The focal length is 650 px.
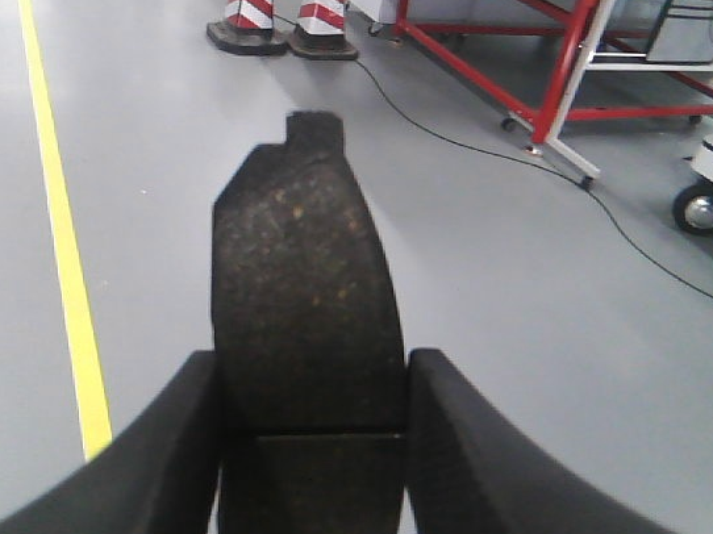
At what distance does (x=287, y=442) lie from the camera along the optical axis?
118 mm

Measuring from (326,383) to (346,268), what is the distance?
0.021 meters

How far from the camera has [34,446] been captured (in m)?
1.230

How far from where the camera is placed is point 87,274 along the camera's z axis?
5.358ft

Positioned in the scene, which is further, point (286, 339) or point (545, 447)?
point (545, 447)

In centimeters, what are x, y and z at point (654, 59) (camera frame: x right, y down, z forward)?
(120.6, -84.4, 268.7)

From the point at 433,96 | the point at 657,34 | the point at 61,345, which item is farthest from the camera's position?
the point at 433,96

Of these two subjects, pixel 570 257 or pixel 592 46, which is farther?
pixel 592 46

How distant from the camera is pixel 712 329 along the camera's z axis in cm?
200.1

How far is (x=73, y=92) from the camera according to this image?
2418 mm

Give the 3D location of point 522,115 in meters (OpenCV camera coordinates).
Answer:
(0.719, -0.661, 2.838)

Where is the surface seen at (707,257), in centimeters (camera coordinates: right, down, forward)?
(120.2, -3.8, 232.9)

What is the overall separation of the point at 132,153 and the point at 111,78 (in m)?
0.638

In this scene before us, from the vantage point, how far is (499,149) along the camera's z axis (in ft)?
9.038

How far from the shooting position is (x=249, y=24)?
3112 millimetres

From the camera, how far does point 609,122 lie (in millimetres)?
3229

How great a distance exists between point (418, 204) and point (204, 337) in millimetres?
1007

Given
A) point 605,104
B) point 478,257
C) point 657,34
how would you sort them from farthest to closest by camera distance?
point 605,104 > point 657,34 > point 478,257

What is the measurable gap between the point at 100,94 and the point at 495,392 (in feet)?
6.099

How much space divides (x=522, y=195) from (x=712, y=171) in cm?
63.3

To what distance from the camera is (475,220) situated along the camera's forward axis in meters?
2.254

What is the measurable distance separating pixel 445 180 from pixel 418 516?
238.6cm

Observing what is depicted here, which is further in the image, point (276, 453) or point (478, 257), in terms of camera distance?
point (478, 257)
